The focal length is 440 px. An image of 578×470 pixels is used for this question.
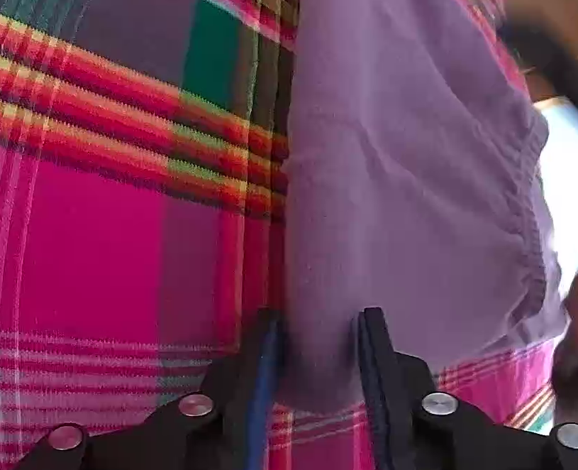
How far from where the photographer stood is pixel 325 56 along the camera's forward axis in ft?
0.455

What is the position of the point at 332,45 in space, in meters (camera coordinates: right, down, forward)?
(0.014, -0.064, 0.140)

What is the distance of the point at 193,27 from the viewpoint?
12.9 cm

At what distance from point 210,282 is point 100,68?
0.220 feet

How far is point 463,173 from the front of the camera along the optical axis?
0.207 metres

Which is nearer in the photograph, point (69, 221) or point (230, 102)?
point (69, 221)

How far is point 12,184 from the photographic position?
0.086 metres

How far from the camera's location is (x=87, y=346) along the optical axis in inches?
3.72

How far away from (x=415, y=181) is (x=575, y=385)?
13.9 cm

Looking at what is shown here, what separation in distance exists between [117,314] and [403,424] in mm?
71

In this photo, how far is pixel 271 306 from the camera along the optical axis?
139mm

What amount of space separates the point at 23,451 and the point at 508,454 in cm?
10.1

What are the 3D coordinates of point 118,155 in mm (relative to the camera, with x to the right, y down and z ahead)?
(-45, -20, 108)

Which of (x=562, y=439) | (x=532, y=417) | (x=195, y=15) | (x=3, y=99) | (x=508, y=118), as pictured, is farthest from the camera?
(x=532, y=417)

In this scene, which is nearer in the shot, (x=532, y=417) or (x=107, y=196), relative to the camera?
(x=107, y=196)

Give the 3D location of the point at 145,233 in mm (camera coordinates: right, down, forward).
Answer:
(-38, 0, 111)

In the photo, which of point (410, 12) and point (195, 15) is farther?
point (410, 12)

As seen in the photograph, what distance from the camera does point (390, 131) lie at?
0.169 meters

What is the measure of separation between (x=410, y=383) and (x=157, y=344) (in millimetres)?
63

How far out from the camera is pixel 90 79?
4.04 inches

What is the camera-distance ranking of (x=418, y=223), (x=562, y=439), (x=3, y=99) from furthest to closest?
(x=418, y=223), (x=3, y=99), (x=562, y=439)

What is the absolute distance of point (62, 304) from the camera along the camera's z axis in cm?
9.2

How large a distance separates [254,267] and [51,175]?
0.221 ft
